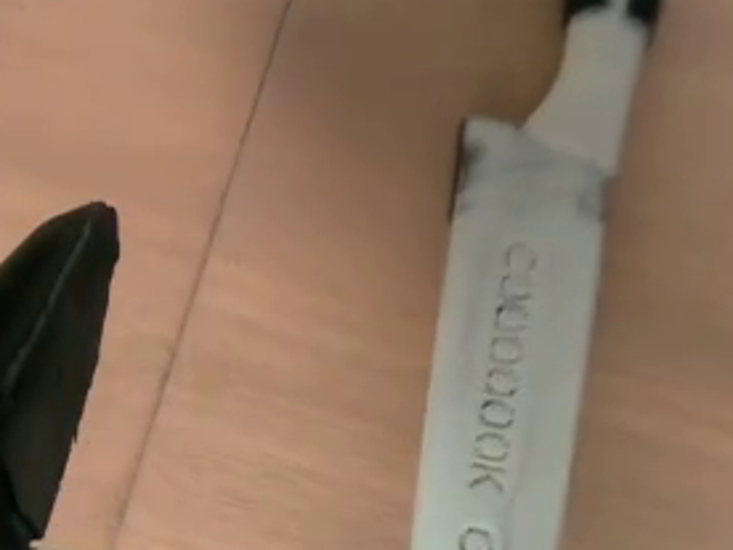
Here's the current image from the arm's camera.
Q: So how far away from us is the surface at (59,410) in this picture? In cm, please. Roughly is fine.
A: Around 10cm.
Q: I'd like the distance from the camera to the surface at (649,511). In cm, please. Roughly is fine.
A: Looks like 24cm.
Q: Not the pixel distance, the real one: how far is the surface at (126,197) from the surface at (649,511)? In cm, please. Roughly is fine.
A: About 17cm, straight-line.
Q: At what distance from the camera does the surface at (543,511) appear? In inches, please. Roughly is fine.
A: 9in from the camera.
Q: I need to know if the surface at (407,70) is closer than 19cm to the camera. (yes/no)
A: no
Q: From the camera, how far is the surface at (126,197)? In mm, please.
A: I'd estimate 256mm.
